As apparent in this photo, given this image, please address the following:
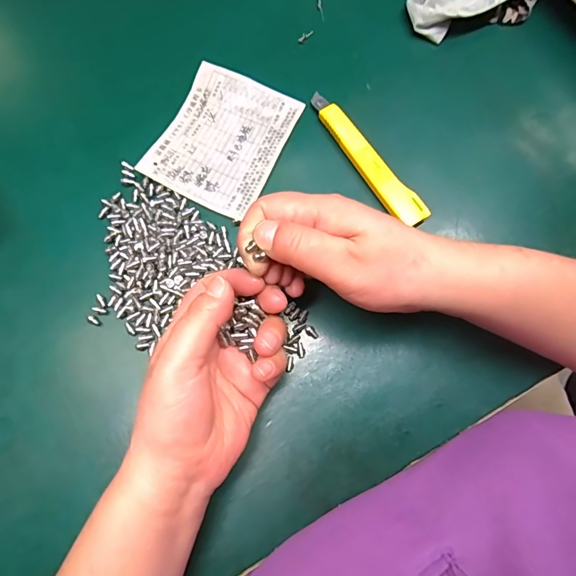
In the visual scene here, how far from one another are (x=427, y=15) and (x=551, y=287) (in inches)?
9.62

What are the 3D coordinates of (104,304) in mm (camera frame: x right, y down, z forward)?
(-128, 12, 283)

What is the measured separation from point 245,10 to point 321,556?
0.414 meters

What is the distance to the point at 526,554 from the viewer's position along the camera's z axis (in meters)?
0.181

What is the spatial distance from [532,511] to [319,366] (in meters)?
0.137

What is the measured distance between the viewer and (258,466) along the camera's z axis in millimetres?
258

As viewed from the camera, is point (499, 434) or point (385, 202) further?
point (385, 202)

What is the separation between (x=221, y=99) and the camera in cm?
32.5

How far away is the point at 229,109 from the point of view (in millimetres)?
325

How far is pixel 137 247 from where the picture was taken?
0.941ft

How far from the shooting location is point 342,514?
243 millimetres

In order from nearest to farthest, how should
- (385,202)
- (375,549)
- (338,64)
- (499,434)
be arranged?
(375,549), (499,434), (385,202), (338,64)

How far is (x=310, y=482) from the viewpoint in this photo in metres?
0.255

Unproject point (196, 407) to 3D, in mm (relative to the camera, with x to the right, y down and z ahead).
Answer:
(-45, 58, 196)

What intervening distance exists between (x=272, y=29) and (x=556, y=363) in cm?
33.1

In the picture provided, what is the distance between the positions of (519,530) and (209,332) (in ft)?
0.573

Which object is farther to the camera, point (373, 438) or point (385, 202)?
point (385, 202)

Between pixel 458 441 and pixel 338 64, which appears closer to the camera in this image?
pixel 458 441

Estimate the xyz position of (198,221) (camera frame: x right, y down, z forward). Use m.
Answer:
(-0.065, -0.048, 0.297)

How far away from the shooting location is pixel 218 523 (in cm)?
25.0

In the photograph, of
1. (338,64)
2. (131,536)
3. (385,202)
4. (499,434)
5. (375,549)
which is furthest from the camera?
(338,64)

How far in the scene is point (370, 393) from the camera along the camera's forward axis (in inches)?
10.67

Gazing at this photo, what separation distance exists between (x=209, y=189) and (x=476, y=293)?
0.647 ft
